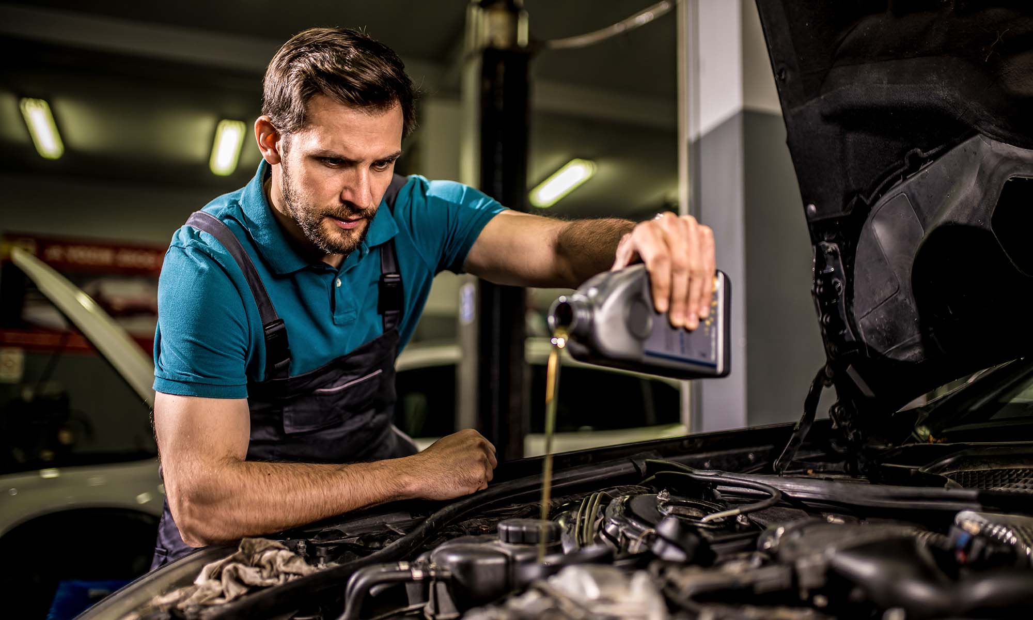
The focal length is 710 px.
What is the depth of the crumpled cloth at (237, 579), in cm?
96.4
